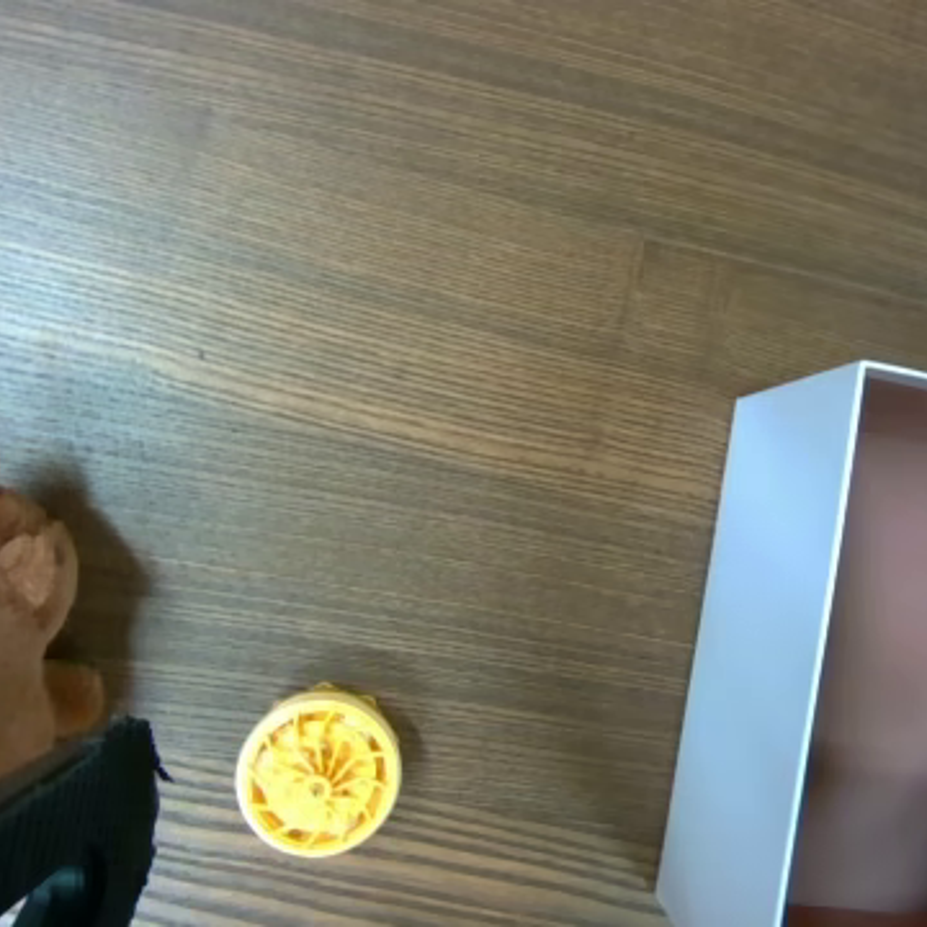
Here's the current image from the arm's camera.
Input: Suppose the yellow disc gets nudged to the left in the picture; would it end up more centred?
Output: no
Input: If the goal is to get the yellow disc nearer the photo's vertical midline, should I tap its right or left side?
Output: left
